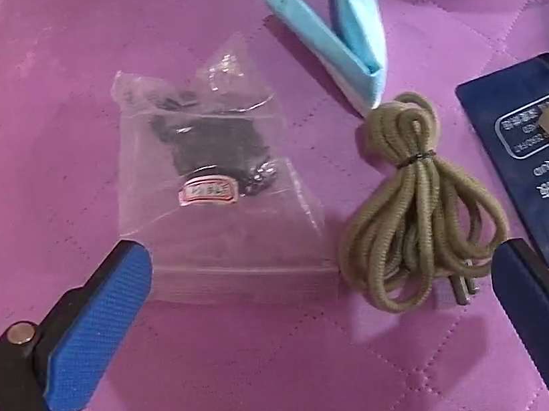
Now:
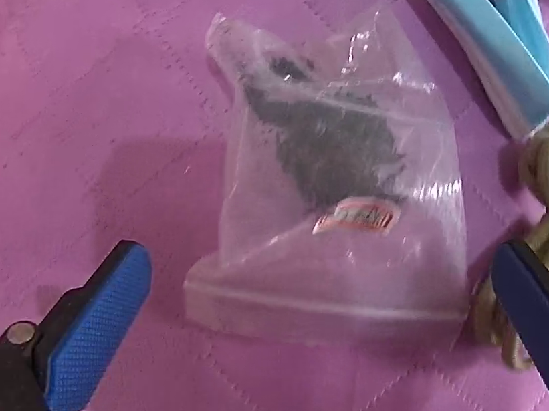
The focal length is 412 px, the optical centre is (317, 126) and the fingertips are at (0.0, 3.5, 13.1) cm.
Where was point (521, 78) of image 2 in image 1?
[341, 66]
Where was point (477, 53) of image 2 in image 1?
[319, 56]
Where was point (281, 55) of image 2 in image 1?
[163, 92]
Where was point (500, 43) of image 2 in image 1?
[322, 44]
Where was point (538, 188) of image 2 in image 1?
[381, 153]
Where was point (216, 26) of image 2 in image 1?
[117, 80]
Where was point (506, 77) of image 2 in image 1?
[338, 69]
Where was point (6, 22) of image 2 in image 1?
out of view
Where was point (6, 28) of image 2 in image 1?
out of view
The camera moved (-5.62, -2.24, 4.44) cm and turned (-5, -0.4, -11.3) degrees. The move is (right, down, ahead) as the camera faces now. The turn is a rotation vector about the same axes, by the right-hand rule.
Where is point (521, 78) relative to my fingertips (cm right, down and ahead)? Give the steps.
Match in image 1: (341, 66)
Lens distortion: too large to triangulate
Depth by eye ≈ 13.7 cm
Right of the camera ≈ 7.5 cm
Down from the camera ≈ -1.8 cm
Offset = (right, down, depth) − fingertips = (7.5, -1.8, 13.7) − (0.0, 3.5, 13.1) = (7.5, -5.3, 0.6) cm
Between the fingers? no
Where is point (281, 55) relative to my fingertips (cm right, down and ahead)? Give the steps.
Match in image 1: (163, 92)
Lens distortion: too large to triangulate
Depth by eye ≈ 15.3 cm
Right of the camera = (x − centre x) × depth ÷ focal length = (281 − 317) × 15.3 ÷ 412 = -1.3 cm
Down from the camera = (y − centre y) × depth ÷ focal length = (55 − 126) × 15.3 ÷ 412 = -2.6 cm
Offset = (right, down, depth) − fingertips = (-1.3, -2.6, 15.3) − (0.0, 3.5, 13.1) = (-1.3, -6.1, 2.2) cm
Between the fingers? no
